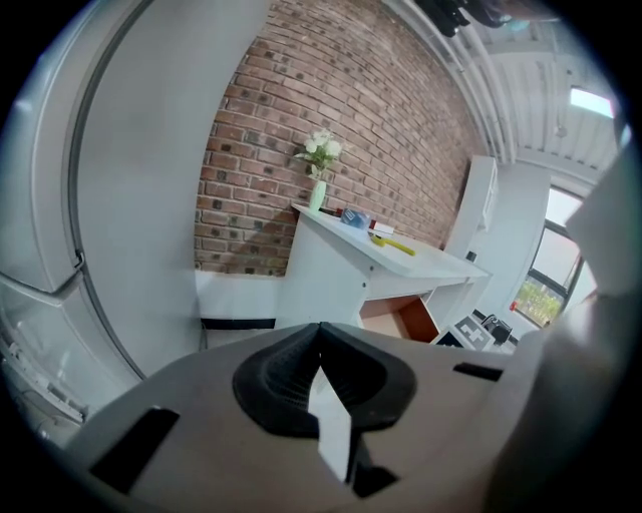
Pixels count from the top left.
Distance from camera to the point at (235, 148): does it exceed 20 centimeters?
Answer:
yes
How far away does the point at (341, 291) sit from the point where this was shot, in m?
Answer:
0.303 meters
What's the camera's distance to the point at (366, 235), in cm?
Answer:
32.2 centimeters
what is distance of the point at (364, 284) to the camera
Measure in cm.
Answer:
24.9 centimeters
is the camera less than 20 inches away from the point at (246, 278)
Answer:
no
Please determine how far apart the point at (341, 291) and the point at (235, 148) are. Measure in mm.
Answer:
632 millimeters
